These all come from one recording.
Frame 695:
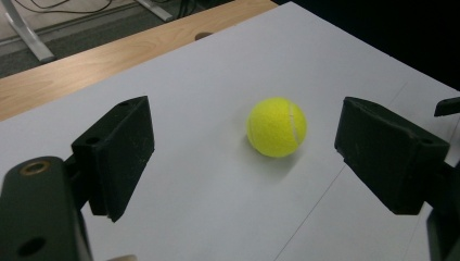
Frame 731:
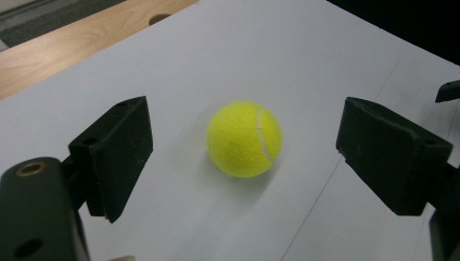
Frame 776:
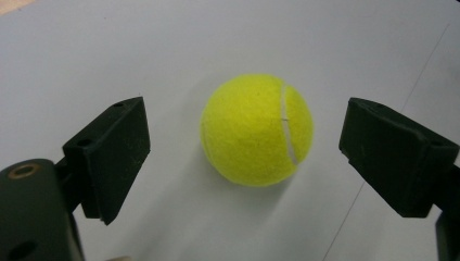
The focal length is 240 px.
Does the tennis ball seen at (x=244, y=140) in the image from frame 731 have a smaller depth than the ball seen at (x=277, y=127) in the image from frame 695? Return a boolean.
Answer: True
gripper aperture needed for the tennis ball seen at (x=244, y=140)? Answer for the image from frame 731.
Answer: ~0.062m
